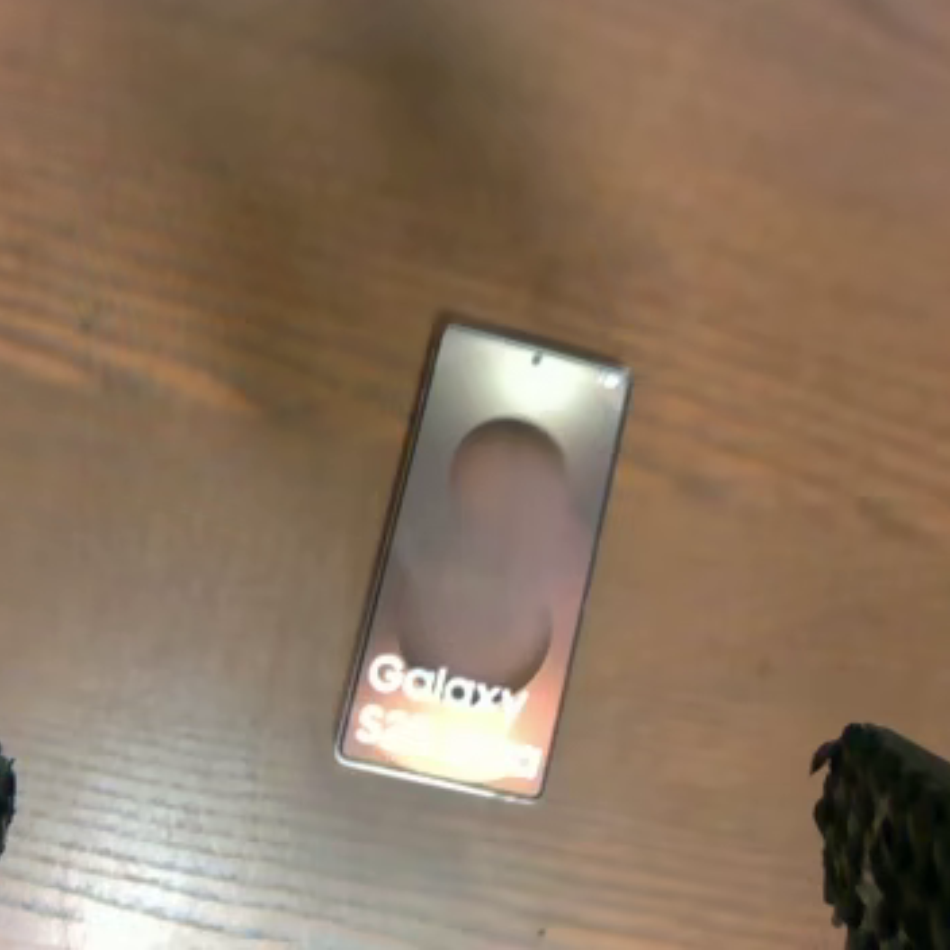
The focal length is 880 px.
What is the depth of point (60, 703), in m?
0.299
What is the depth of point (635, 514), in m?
0.341
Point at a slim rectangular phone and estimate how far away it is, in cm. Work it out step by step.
Pixel: (457, 684)
Edge pixels: (435, 785), (537, 343)
Span in pixels = √((537 - 435)² + (785 - 343)²) = 454 px
True span ≈ 16.4 cm
Depth = focal length × true span / span in pixels = 880 × 16.4 / 454 = 31.8 cm
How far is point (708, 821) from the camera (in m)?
0.333
